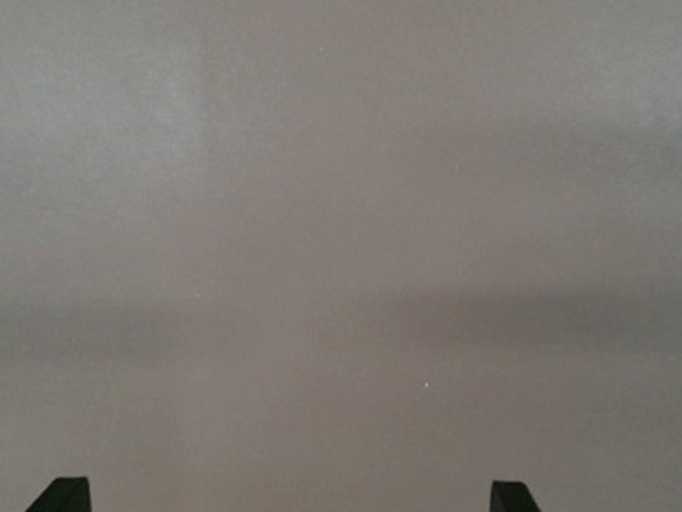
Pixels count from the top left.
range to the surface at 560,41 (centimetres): 34.3
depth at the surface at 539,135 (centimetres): 35.2
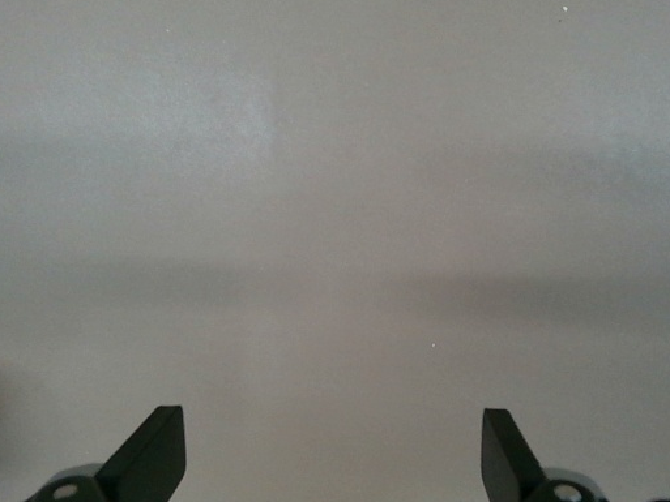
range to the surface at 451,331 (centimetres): 36.4
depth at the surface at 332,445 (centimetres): 39.5
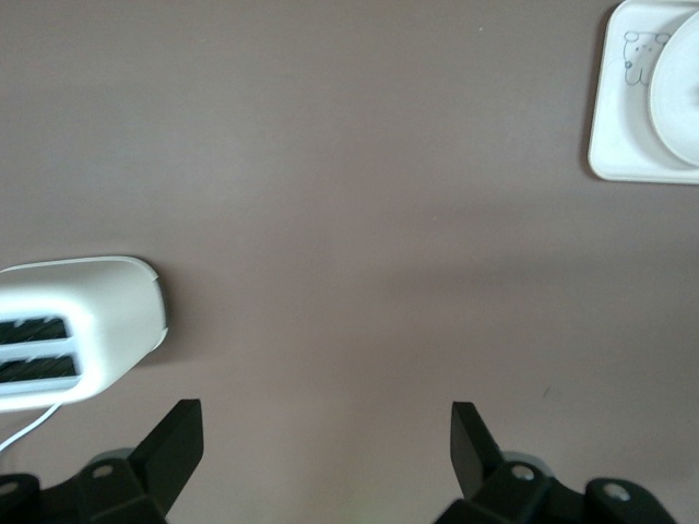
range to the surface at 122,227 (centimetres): 55.5
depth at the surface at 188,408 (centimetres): 14.3
